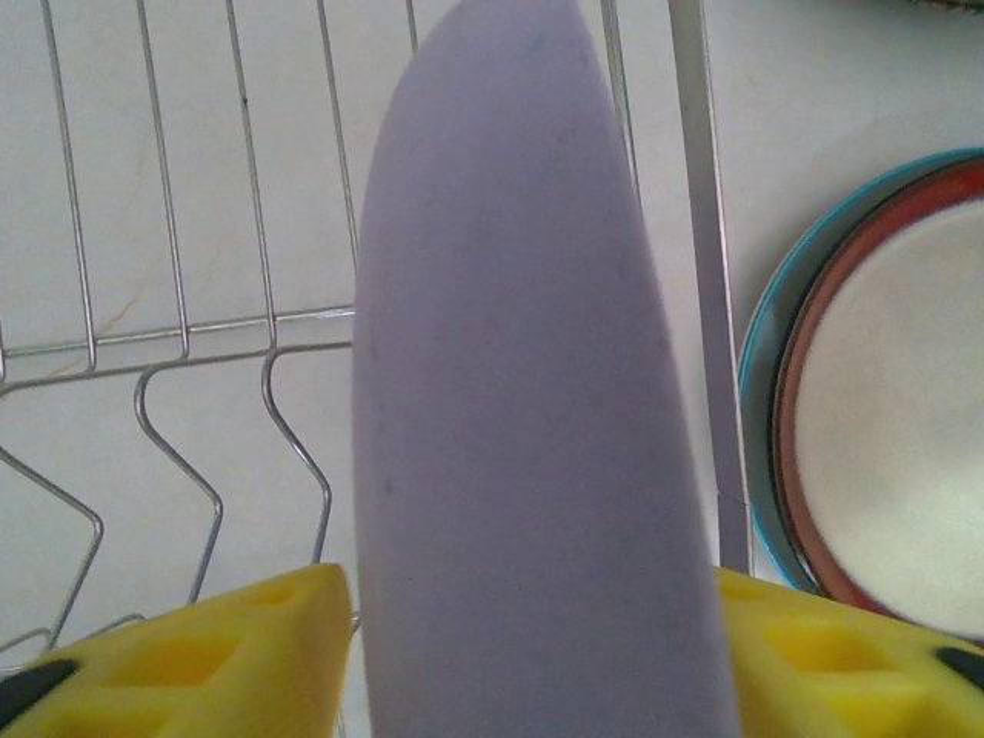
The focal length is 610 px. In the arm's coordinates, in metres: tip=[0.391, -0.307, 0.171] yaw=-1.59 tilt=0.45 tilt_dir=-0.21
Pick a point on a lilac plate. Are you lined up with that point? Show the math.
Lilac plate: at (525, 431)
Going straight down, the gripper lands at: (503, 593)
Offset right in the picture ~ -0.001 m
Offset up in the picture ~ 0.030 m
Picture right, in the arm's axes = (cos(yaw), sin(yaw)) = (cos(-1.59), sin(-1.59)) = (-0.019, -1.000)
Picture up, in the arm's axes = (-sin(yaw), cos(yaw)) = (1.000, -0.019)
Move = offset right * picture right + offset up * picture up = -0.001 * (-0.019, -1.000) + 0.030 * (1.000, -0.019) = (0.030, 0.000) m
New position = tip + move = (0.391, -0.307) + (0.030, 0.000) = (0.421, -0.307) m
Length of the move = sqrt(0.030**2 + 0.000**2) = 0.030 m
Lined up (within 0.02 m)? 0.030 >= 0.02, so no
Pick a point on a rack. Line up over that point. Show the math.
Rack: at (703, 229)
Going straight down, the gripper lands at: (503, 593)
Offset right in the picture ~ 0.094 m
Offset up in the picture ~ 0.089 m
Picture right, in the arm's axes = (cos(yaw), sin(yaw)) = (cos(-1.59), sin(-1.59)) = (-0.019, -1.000)
Picture up, in the arm's axes = (-sin(yaw), cos(yaw)) = (1.000, -0.019)
Move = offset right * picture right + offset up * picture up = 0.094 * (-0.019, -1.000) + 0.089 * (1.000, -0.019) = (0.087, -0.096) m
New position = tip + move = (0.391, -0.307) + (0.087, -0.096) = (0.478, -0.403) m
Length of the move = sqrt(0.087**2 + (-0.096)**2) = 0.130 m
Already lined up (within 0.02 m)? 0.130 >= 0.02, so no
